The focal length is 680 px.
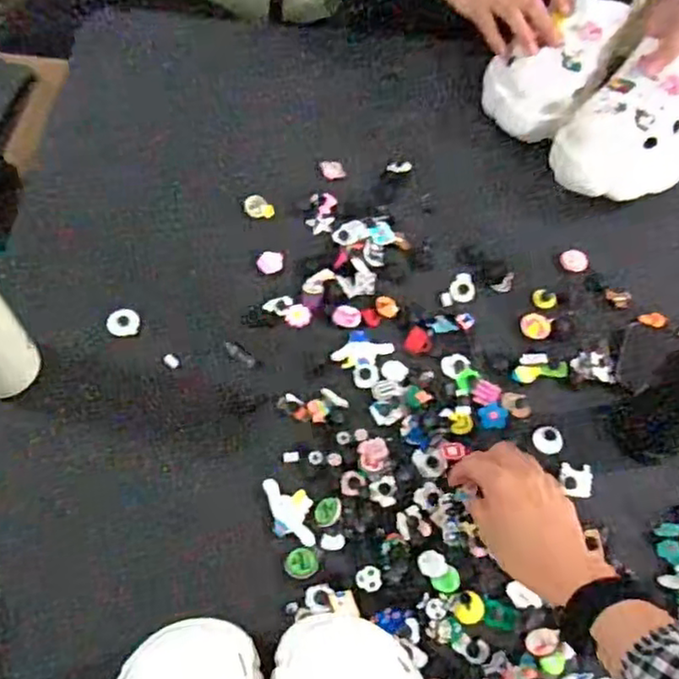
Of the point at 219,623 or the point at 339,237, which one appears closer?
the point at 219,623

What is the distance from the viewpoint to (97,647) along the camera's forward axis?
21.59 inches

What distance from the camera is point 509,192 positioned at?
768 millimetres

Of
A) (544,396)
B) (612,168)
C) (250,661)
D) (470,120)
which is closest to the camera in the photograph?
(250,661)

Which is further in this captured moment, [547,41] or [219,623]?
[547,41]

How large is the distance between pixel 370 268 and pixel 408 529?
10.61 inches

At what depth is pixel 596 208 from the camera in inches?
30.18

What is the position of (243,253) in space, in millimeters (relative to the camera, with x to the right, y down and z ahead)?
(-98, -84, 697)

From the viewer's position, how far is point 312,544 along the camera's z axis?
548 millimetres

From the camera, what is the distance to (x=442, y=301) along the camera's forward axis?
27.25 inches

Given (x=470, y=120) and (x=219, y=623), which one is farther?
(x=470, y=120)

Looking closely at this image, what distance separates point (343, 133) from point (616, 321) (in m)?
0.360

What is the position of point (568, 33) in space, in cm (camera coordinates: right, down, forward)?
(25.1, -33.2, 78.4)

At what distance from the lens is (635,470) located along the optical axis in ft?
2.011

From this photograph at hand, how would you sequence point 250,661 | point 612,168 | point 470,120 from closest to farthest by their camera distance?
point 250,661
point 612,168
point 470,120

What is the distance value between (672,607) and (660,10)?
635 mm

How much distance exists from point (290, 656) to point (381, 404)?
9.55 inches

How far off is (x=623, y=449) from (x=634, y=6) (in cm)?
52.2

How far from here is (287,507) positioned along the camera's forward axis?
0.563 m

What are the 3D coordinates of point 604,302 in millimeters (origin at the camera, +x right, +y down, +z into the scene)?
(265, -34, 691)

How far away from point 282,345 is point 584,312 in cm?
30.2

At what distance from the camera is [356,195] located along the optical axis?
0.751 m

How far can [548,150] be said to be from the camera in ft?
2.565
